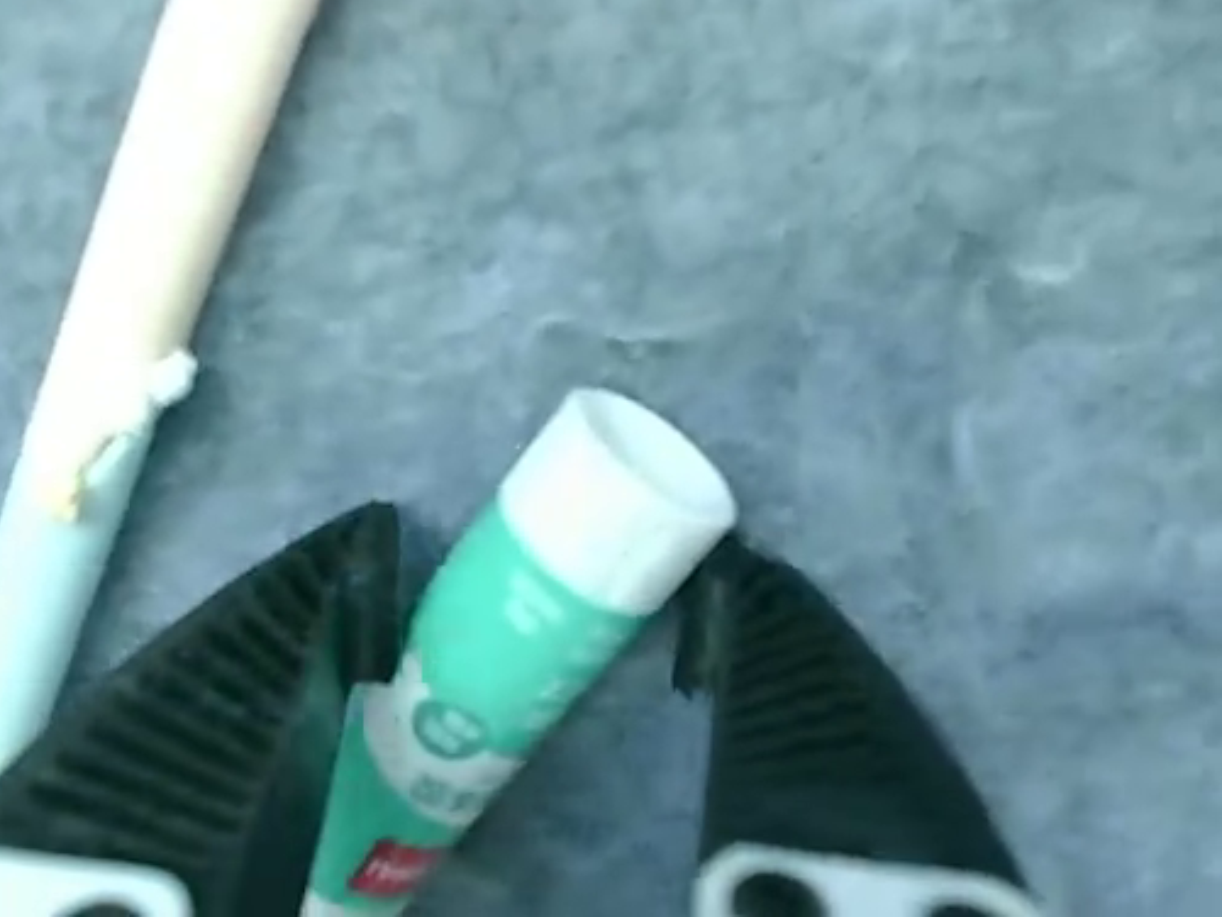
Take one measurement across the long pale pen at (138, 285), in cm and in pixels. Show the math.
Physical span ≈ 1.2 cm
Opposite edges: (81, 266), (201, 307)
Span in pixels = √((201 - 81)² + (307 - 266)²) = 127 px
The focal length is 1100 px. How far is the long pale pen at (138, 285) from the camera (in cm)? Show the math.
Depth = focal length · physical span / span in pixels = 1100 · 1.2 / 127 = 10.4 cm
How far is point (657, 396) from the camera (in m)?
0.114
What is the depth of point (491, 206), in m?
0.109
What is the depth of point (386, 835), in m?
0.113
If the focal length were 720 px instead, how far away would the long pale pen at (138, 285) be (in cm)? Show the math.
Depth = focal length · physical span / span in pixels = 720 · 1.2 / 127 = 6.8 cm
